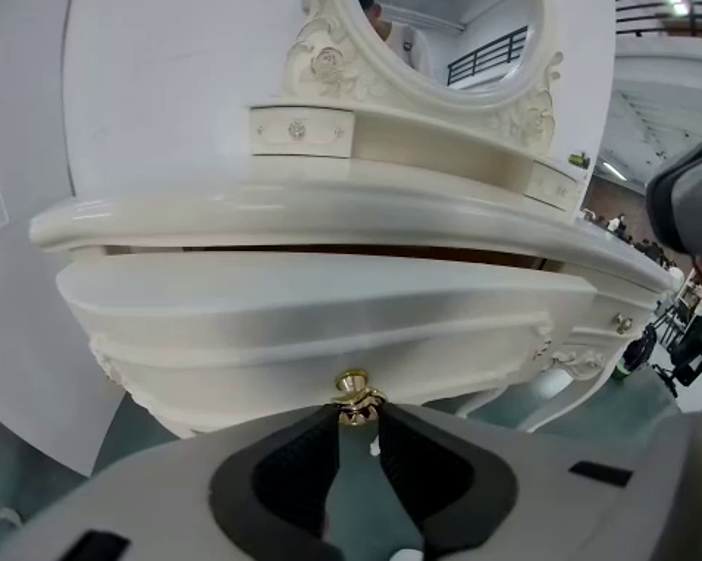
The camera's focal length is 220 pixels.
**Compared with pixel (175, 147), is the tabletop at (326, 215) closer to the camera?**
Yes.

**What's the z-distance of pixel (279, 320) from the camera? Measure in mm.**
97 millimeters from the camera.

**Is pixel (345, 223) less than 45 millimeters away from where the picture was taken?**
No.

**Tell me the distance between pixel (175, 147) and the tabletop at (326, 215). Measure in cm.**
It comes to 57.0 centimeters.

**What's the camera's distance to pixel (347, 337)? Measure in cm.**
Around 10.5 centimeters.

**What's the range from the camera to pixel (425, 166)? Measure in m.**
It's 0.428 meters away.

